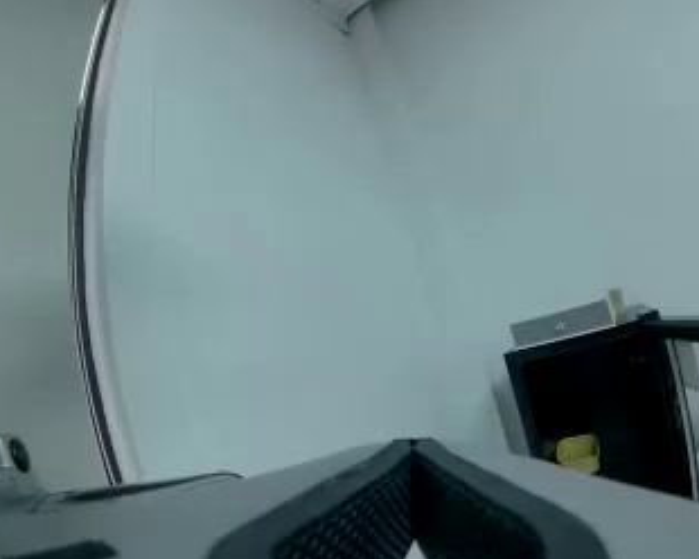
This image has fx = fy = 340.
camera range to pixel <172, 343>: 0.57 meters.
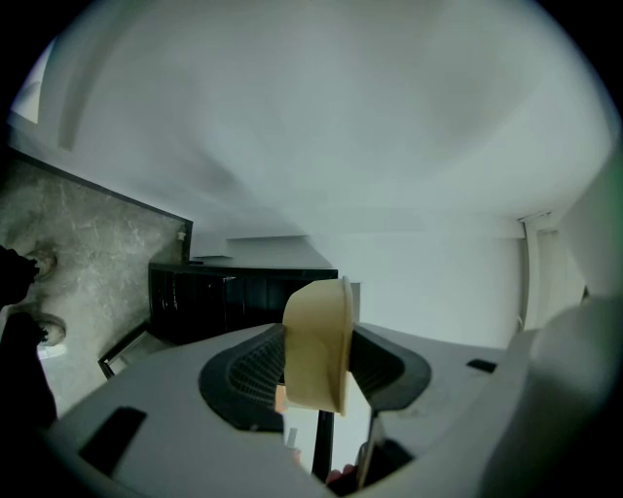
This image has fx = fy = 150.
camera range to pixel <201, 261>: 0.86 meters.
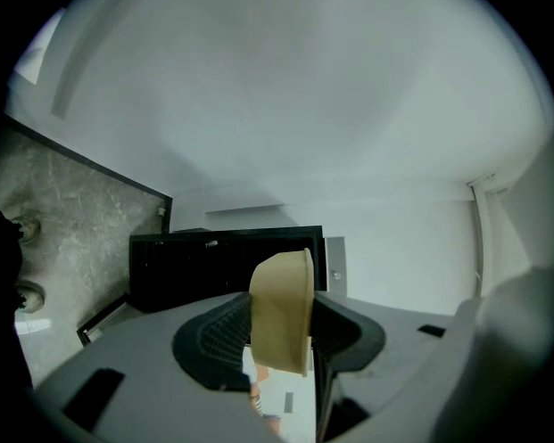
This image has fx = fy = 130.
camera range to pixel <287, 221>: 0.77 meters.
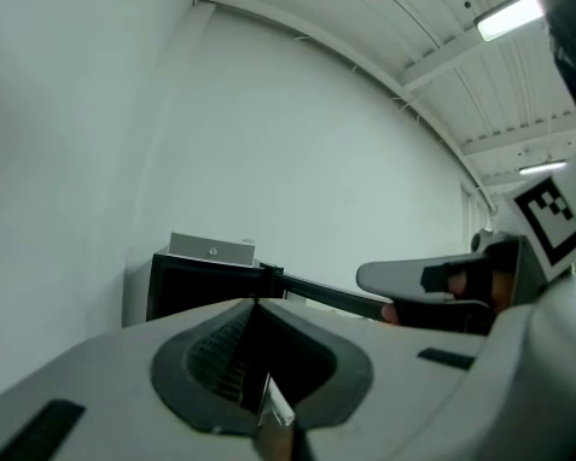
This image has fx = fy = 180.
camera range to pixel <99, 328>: 0.51 meters.
